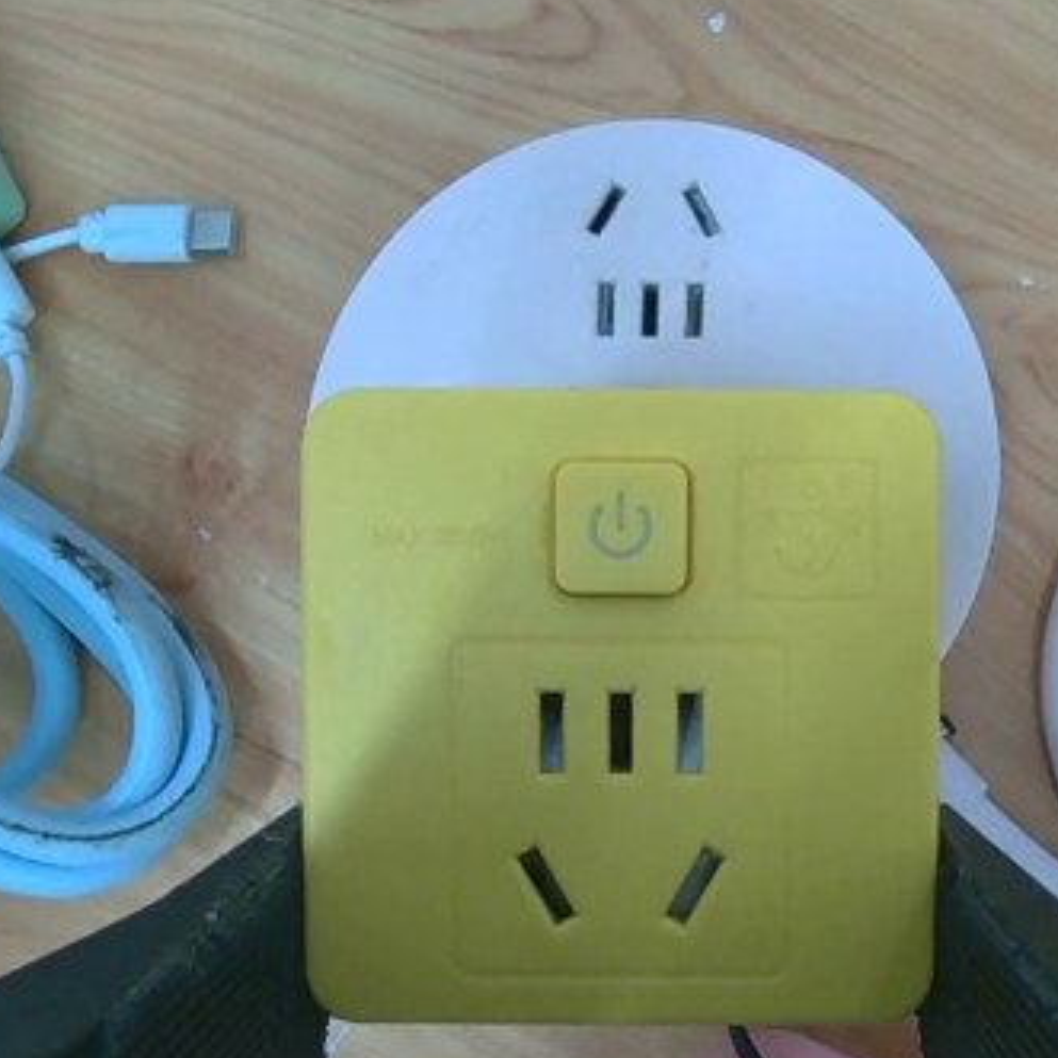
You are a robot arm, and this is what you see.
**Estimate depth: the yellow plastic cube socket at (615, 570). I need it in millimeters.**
122 millimeters

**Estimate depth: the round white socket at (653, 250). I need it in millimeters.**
196 millimeters

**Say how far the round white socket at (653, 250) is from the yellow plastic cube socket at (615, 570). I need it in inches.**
3.5 inches

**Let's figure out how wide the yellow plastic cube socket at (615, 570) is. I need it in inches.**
2.2 inches

